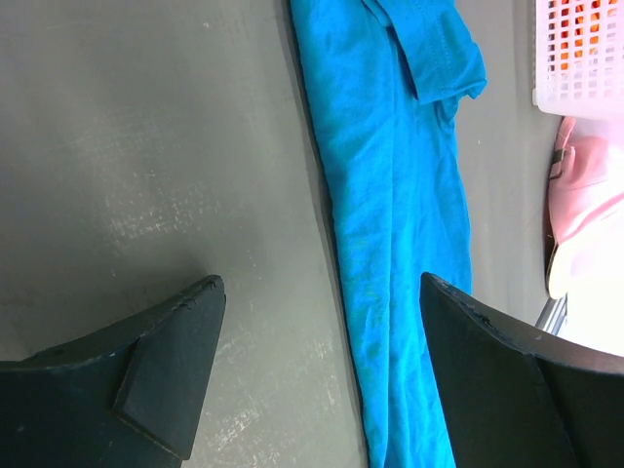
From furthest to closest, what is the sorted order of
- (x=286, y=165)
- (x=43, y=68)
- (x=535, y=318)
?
1. (x=535, y=318)
2. (x=286, y=165)
3. (x=43, y=68)

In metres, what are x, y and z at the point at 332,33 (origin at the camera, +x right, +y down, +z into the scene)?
(0.007, -0.088, 0.166)

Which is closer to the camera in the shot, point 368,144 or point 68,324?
point 68,324

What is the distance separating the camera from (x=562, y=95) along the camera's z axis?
0.424 meters

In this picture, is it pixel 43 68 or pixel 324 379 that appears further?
pixel 324 379

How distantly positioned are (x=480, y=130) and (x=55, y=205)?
331 mm

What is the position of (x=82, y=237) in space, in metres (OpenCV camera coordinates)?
(-0.072, 0.001, 0.116)

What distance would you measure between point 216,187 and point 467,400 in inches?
4.39

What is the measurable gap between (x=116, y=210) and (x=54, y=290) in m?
0.030

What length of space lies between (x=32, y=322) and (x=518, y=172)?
0.463 m

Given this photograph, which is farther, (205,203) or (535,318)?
(535,318)

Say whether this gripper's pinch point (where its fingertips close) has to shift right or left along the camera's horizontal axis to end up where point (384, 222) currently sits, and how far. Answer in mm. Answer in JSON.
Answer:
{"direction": "right", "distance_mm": 35}

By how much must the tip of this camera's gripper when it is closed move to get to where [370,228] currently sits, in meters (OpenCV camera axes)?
(0.027, -0.022, 0.048)

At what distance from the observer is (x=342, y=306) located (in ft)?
0.708

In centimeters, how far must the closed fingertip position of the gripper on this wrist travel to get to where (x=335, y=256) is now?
5.9

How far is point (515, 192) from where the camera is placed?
43.3cm

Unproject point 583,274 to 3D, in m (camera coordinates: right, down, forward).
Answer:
(0.507, 0.076, 0.716)

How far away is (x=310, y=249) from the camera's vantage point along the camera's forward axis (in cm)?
19.1

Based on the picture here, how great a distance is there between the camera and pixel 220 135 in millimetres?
147

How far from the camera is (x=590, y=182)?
1.680 ft

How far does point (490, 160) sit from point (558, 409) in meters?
0.345

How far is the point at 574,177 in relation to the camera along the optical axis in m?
0.522

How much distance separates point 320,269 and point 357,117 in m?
0.078

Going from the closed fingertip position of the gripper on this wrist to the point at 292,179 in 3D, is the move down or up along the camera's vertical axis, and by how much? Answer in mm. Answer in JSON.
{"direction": "up", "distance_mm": 45}

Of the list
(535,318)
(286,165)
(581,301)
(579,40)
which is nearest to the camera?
(286,165)

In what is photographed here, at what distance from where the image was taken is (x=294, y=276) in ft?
0.607

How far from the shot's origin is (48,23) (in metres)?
0.104
